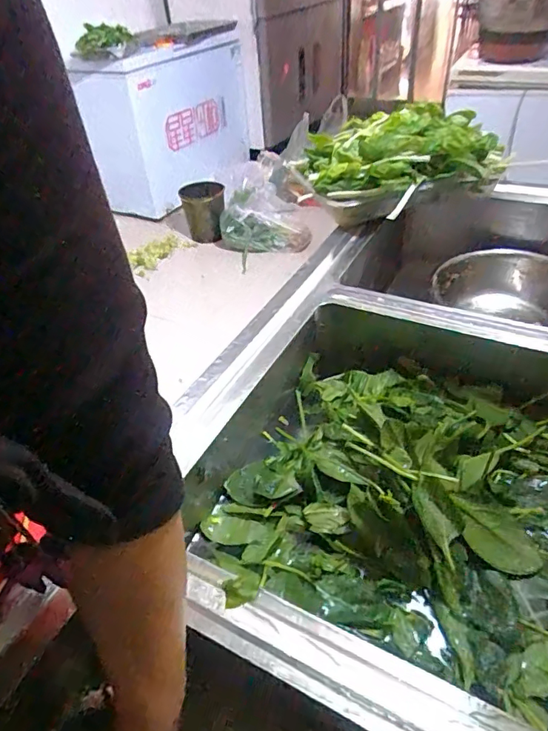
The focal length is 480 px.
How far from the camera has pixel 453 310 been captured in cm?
63.5

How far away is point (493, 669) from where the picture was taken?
0.41 m

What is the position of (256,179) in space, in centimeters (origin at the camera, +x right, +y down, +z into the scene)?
(-9.6, -99.7, 257.9)

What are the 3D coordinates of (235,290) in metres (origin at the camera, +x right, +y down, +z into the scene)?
(-0.185, -0.363, 2.310)

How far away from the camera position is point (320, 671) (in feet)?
1.10

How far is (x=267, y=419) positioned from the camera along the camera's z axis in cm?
63.0

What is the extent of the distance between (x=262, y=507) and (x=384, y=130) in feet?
2.13

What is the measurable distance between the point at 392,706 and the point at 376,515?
0.635 feet

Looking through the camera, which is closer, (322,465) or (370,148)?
(322,465)

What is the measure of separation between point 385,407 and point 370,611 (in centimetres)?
22.9

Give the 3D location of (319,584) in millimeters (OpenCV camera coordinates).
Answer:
(45, 217, 477)

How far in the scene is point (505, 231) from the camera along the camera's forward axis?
0.94 metres

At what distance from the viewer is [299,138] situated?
2.48 m

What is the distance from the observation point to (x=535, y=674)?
40.8cm

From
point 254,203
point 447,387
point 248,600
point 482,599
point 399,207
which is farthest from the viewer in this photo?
point 254,203

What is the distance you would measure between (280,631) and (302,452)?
0.24 metres

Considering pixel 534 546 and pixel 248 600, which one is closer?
pixel 248 600

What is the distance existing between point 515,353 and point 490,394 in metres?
0.06

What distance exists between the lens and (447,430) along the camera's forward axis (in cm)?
52.8

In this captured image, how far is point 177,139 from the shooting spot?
2415 millimetres

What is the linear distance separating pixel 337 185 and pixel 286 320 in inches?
11.99

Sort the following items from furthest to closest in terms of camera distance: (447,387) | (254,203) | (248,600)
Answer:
1. (254,203)
2. (447,387)
3. (248,600)

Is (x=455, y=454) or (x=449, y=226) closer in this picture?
(x=455, y=454)
